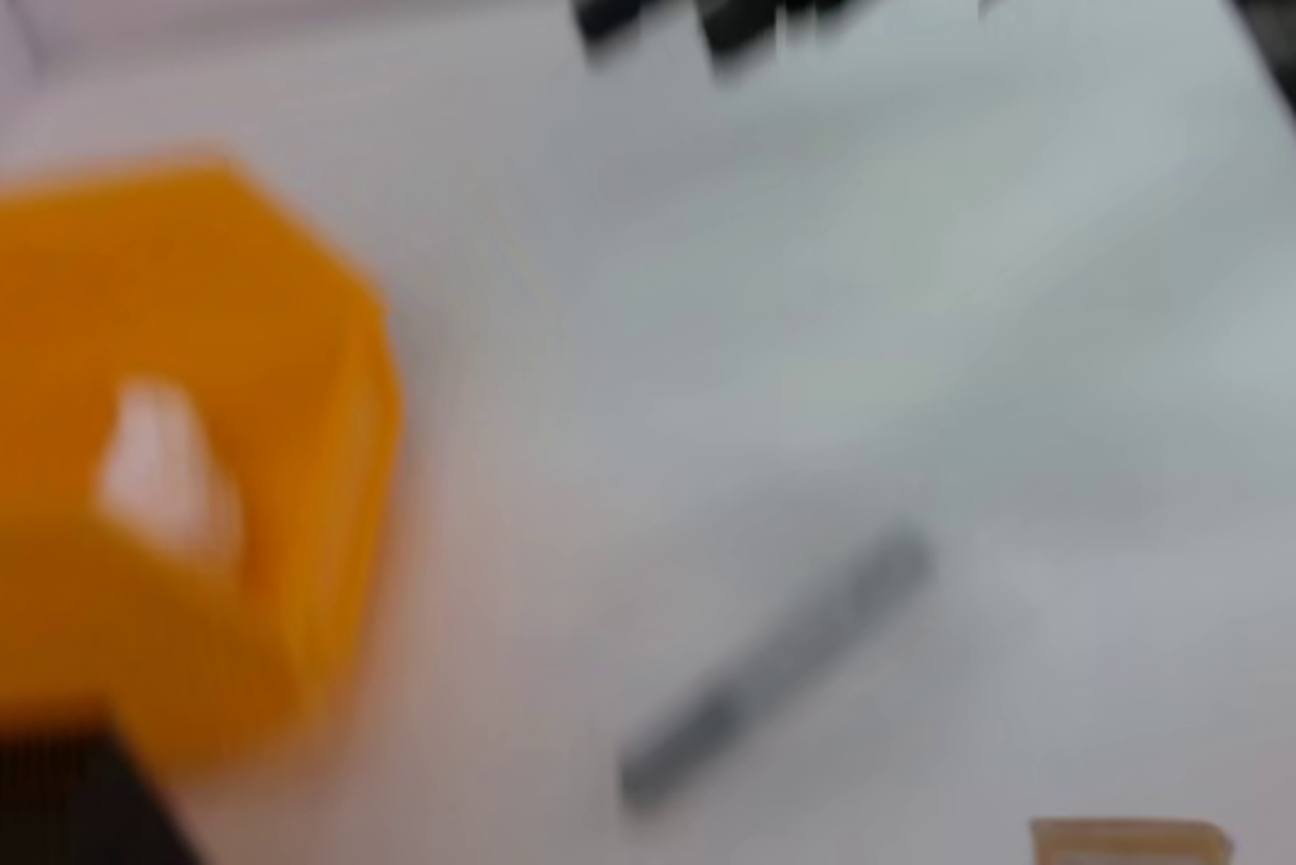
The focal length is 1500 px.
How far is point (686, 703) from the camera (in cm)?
43.2
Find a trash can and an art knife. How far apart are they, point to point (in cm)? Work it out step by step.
Trash can: pixel (218, 397), depth ≈ 50.9 cm
Art knife: pixel (769, 671), depth ≈ 43.6 cm
Difference across the image ≈ 20.0 cm
Depth difference = 50.9 - 43.6 = 7.3 cm
Total distance = √(difference across the image² + depth difference²) = √(20.0² + 7.3²) = 21.3 cm
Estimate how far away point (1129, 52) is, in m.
0.66
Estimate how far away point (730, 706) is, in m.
0.43
